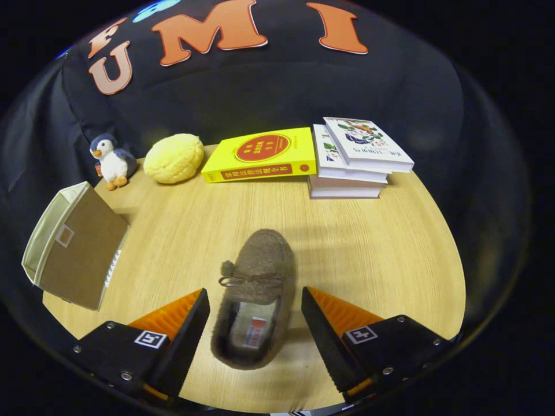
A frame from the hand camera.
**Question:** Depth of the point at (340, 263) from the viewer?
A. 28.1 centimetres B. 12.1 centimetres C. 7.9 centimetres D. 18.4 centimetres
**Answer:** A. 28.1 centimetres

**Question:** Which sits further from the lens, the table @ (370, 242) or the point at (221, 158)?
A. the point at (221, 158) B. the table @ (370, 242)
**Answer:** A. the point at (221, 158)

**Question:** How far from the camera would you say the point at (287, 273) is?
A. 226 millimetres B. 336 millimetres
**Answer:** A. 226 millimetres

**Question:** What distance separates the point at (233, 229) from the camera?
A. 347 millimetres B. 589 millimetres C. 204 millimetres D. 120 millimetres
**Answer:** A. 347 millimetres

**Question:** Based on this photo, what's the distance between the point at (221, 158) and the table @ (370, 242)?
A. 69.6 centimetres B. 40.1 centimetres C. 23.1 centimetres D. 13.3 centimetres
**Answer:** B. 40.1 centimetres

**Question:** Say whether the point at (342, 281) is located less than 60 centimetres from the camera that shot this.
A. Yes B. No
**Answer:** A. Yes

